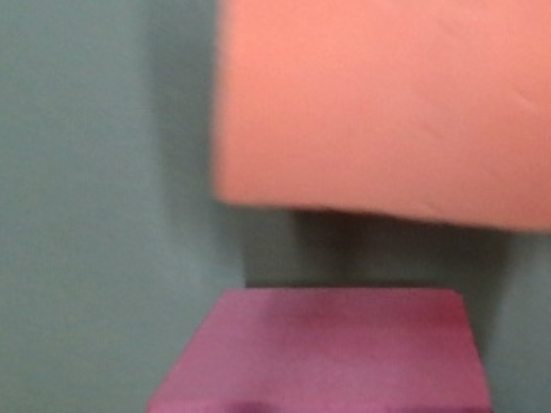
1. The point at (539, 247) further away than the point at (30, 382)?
nope
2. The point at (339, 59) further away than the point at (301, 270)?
nope
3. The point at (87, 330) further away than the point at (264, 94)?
yep
